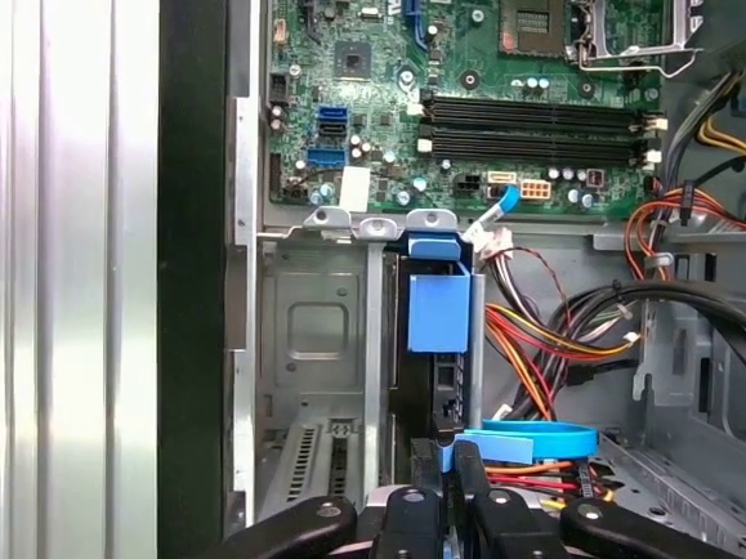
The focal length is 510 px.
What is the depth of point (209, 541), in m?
0.15
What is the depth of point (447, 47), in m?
0.31
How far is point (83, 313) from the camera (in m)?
0.31
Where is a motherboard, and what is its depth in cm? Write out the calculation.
Location: (425, 72)
Opposite edges: (268, 81), (659, 84)
Apparent span = √((659 - 268)² + (84 - 81)²) = 391 px
Actual span ≈ 24.1 cm
Depth = focal length × actual span / apparent span = 510 × 24.1 / 391 = 31.4 cm
